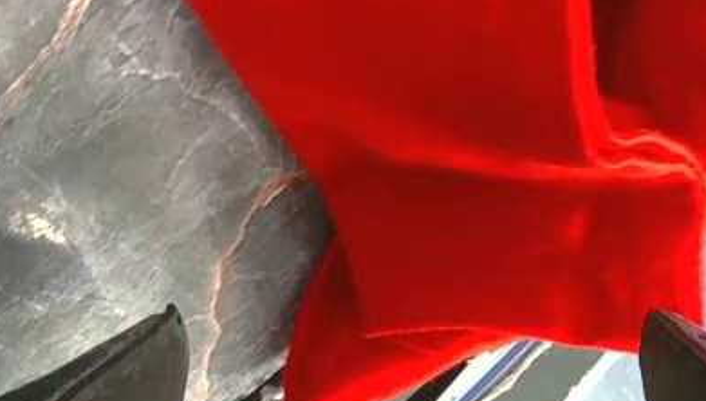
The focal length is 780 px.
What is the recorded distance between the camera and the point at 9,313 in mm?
146

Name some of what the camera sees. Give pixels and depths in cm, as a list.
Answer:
- clothing (511, 64): 13.1 cm

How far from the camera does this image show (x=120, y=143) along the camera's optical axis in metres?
0.153

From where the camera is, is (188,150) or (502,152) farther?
(188,150)

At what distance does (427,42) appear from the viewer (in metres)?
0.138

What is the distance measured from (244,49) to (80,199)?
0.042 metres

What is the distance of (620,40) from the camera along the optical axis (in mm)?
163

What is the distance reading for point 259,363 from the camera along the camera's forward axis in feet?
0.644

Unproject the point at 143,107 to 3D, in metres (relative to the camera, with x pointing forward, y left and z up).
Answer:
(0.155, 0.040, 0.018)

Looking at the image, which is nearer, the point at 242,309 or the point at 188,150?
the point at 188,150

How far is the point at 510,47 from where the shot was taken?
129 mm

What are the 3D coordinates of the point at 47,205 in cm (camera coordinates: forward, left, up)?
(14.6, 5.5, -0.1)

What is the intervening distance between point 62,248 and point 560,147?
94mm

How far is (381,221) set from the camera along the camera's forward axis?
0.557ft

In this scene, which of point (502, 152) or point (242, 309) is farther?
point (242, 309)

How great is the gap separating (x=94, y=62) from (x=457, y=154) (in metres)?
0.068

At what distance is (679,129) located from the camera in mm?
149
